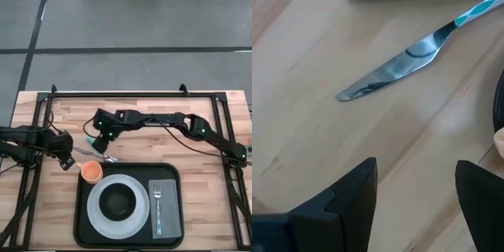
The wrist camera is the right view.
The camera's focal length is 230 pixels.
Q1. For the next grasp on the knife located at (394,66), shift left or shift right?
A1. left

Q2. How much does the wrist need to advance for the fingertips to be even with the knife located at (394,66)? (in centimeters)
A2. roughly 9.3 centimeters

